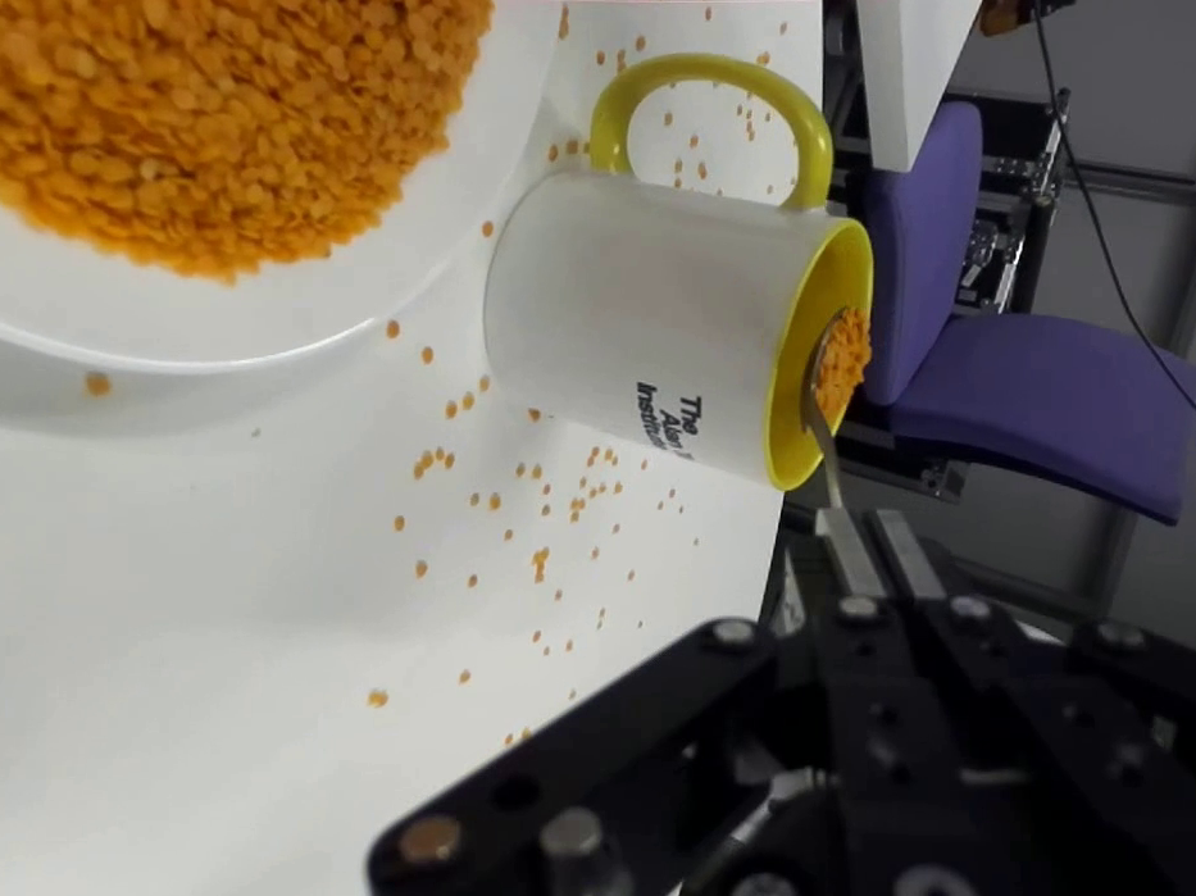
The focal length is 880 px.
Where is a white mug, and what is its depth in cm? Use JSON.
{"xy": [665, 290], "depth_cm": 23.7}
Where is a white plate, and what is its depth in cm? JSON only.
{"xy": [107, 312], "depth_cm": 15.0}
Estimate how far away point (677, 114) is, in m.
0.333
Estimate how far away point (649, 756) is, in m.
0.097
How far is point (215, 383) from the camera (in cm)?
18.8
